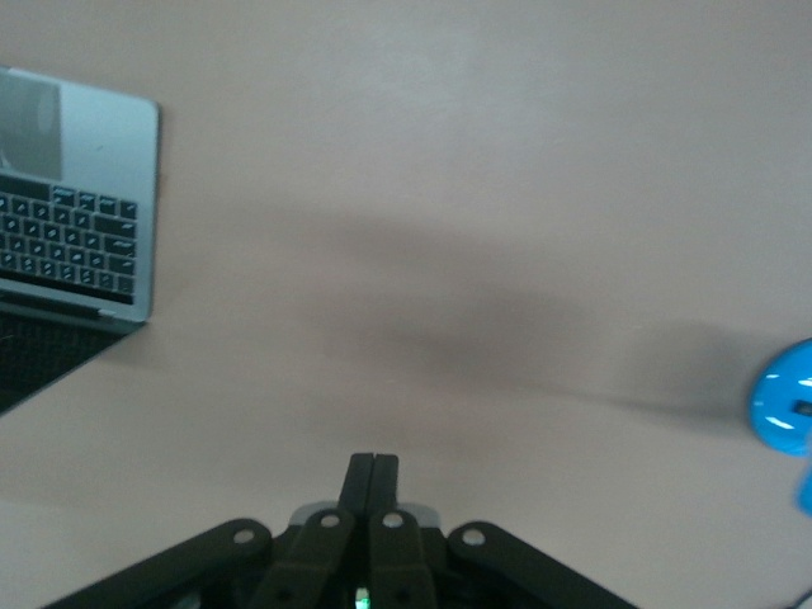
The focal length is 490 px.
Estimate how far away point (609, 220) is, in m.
0.460
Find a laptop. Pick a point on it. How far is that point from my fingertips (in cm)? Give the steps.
Where the fingertips would meet: pixel (376, 485), depth ~ 16.4 cm
Laptop: pixel (78, 142), depth ~ 43.6 cm
Forward = object depth - fingertip depth = 43.6 - 16.4 = 27.2 cm
Right of the fingertips ~ -28.6 cm
Down from the fingertips ~ -20.7 cm
Distance = sqrt(forward**2 + right**2 + down**2) = sqrt(27.2**2 + (-28.6)**2 + (-20.7)**2) = 44.6 cm
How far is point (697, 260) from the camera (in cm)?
47.1
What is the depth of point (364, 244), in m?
0.470
